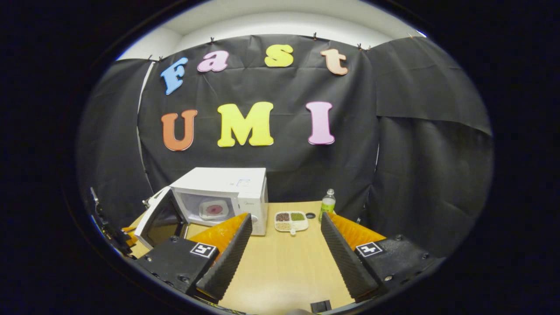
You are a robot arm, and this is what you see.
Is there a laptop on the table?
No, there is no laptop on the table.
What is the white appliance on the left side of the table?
It is a microwave.
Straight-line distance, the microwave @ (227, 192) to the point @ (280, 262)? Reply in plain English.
About 35.7 cm apart.
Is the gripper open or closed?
The gripper is open.
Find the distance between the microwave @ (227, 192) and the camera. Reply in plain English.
47.1 cm.
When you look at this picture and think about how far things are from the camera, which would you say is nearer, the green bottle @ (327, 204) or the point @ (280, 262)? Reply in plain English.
The point @ (280, 262) is the nearer one.
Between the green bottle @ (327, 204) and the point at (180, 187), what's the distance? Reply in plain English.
Straight line: 64.2 cm.
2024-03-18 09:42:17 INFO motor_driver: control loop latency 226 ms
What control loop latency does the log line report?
The log line reports a control loop latency of 226 ms.
